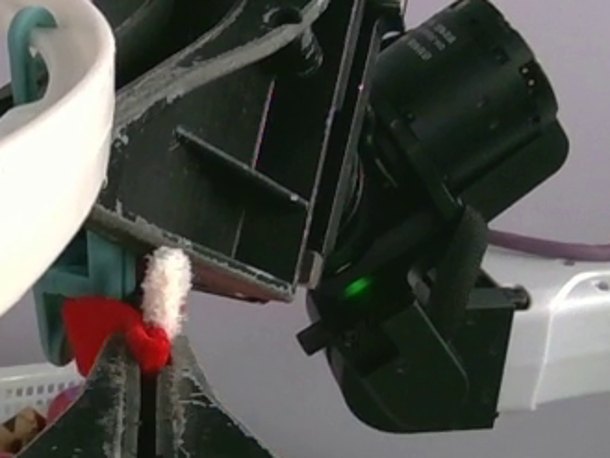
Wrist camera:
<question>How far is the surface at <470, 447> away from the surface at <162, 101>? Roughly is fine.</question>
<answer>74 centimetres</answer>
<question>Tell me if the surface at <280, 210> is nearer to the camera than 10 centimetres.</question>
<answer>No</answer>
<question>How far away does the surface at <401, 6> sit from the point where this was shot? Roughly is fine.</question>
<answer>22 centimetres</answer>
